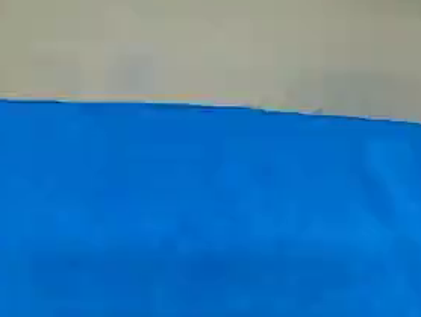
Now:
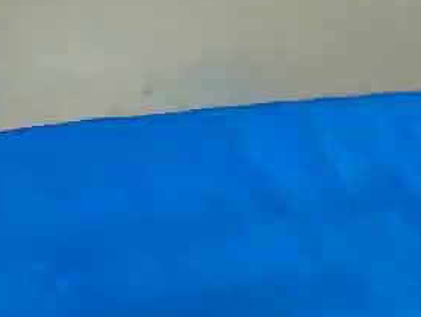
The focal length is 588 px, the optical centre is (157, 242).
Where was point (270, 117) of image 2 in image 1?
[394, 134]
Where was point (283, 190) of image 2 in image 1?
[393, 200]
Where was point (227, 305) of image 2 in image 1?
[323, 293]
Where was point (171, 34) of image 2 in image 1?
[323, 46]
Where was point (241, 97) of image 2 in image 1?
[372, 112]
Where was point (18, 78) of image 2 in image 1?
[182, 59]
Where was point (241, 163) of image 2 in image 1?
[361, 169]
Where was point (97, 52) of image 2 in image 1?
[256, 50]
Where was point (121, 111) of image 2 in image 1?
[266, 105]
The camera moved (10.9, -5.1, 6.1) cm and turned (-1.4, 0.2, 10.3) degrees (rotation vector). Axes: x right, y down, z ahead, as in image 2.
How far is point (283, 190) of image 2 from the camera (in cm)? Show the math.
Match in image 1: (393, 200)
Lens distortion: small
Corrected for the turn = (393, 200) rotated by (1.4, -0.2, -10.3) degrees = (379, 144)
Parallax in x = 379 - 283 = 96 px
Pixels from centre = 379 - 157 = 222 px
Depth = (focal length * move right - pixels from centre * move ahead) / parallax = (588 * 10.9 - 222 * 6.1) / 96 = (6409.2 - 1354.2) / 96 = 5055 / 96 = 52.7 cm
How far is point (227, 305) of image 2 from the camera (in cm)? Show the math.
Match in image 1: (323, 293)
Lens distortion: small
Corrected for the turn = (323, 293) rotated by (1.4, -0.2, -10.3) degrees = (326, 248)
Parallax in x = 326 - 227 = 99 px
Pixels from centre = 326 - 157 = 169 px
Depth = (focal length * move right - pixels from centre * move ahead) / parallax = (588 * 10.9 - 169 * 6.1) / 99 = (6409.2 - 1030.9) / 99 = 5378.3 / 99 = 54.3 cm
